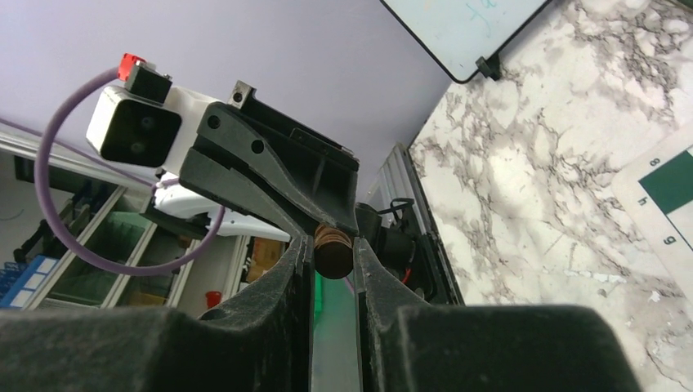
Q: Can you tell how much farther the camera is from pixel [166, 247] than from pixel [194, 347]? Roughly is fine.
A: 95 inches.
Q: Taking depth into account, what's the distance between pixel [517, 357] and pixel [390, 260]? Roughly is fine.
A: 21 inches.
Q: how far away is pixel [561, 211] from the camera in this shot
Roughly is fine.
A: 14 inches.
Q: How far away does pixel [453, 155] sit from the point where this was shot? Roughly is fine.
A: 22 inches.
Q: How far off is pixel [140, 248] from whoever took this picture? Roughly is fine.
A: 90 inches.
